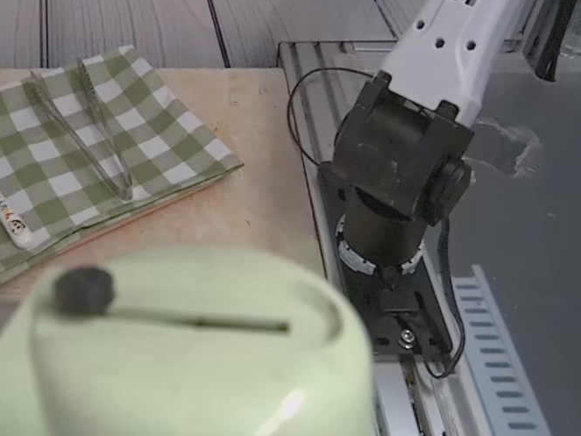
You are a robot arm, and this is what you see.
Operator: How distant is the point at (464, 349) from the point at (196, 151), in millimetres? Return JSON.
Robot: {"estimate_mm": 270}
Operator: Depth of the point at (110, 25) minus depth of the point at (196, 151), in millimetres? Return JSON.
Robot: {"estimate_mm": 115}
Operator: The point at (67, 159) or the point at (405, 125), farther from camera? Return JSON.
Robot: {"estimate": "point at (67, 159)"}
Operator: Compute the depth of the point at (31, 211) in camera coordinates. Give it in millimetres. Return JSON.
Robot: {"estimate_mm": 469}
